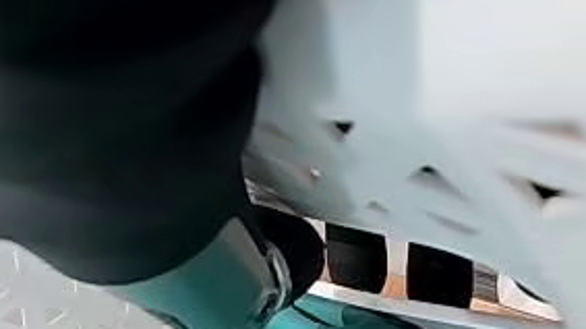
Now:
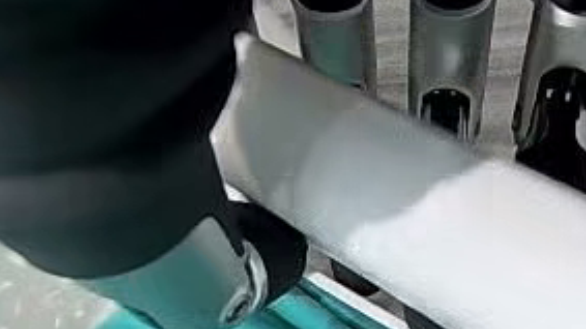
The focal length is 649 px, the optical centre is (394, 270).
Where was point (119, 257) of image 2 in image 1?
on the gripper
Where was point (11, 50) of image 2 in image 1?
on the gripper
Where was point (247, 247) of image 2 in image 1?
on the gripper
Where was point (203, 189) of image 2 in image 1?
on the gripper
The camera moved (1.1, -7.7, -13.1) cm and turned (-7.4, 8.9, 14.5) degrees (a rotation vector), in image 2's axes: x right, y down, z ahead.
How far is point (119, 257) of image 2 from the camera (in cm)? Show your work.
Same point in image 1: it moves with the camera, so can't triangulate
Depth by eye: about 7.9 cm
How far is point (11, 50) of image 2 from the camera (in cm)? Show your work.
Same point in image 1: it moves with the camera, so can't triangulate
Depth by eye: about 5.2 cm
